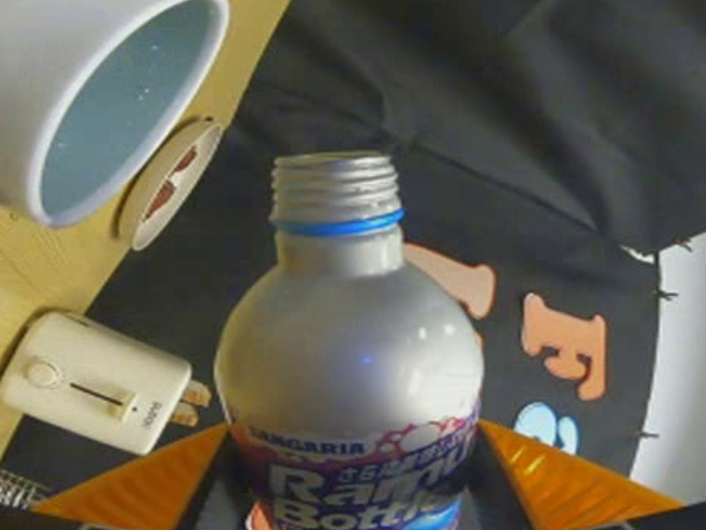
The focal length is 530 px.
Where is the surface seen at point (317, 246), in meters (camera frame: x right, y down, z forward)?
(-0.007, -0.004, 0.107)

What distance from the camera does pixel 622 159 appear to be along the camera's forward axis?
0.947m

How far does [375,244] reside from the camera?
0.359 feet

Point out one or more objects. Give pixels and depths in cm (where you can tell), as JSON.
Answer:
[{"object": "white plug adapter", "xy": [92, 382], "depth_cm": 44.0}, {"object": "silver bottle", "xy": [349, 367], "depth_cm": 10.3}, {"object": "small round disc", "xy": [168, 181]}]

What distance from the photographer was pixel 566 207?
112.0 centimetres

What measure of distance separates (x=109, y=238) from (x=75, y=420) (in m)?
0.242

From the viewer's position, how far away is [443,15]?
729mm

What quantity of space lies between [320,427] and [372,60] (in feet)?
2.821

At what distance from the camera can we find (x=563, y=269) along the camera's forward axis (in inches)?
46.05

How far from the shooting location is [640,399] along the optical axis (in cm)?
114.2

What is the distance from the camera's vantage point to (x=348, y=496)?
0.112m

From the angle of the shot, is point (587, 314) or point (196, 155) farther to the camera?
point (587, 314)

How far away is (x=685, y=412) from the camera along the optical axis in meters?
1.303

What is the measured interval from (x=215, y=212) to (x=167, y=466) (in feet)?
2.643

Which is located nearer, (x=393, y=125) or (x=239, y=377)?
(x=239, y=377)

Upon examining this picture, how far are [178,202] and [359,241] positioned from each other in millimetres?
635

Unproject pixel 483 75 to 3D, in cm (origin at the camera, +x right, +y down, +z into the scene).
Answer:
(22.6, -37.0, 83.1)

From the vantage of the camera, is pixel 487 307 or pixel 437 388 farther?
pixel 487 307
